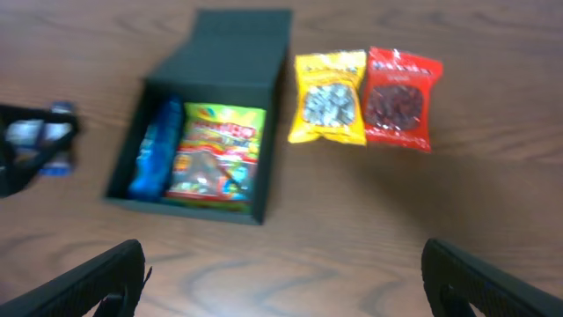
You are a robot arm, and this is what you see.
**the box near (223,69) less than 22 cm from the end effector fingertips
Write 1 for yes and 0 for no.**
0

